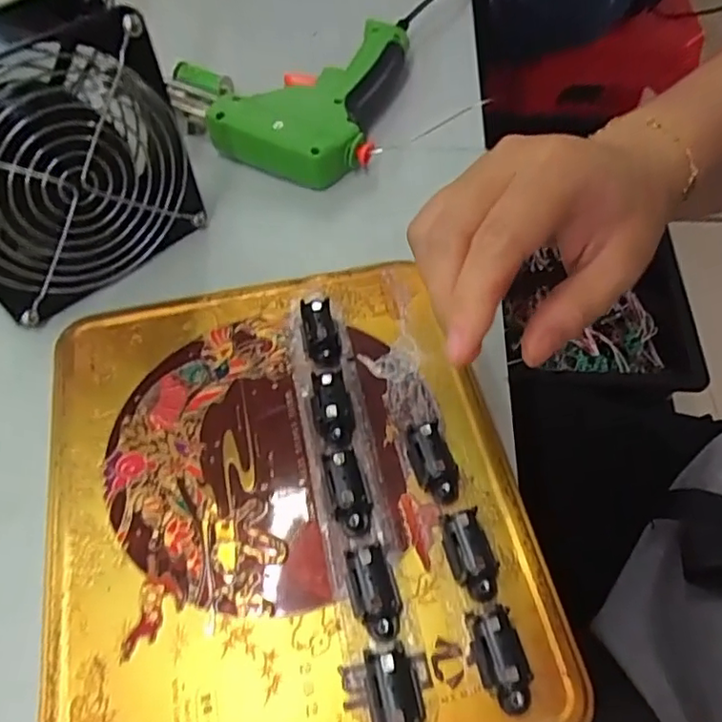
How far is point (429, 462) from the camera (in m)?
0.247
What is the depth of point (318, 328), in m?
0.281
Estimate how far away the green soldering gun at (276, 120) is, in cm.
39.6
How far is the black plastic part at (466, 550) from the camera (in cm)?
23.4
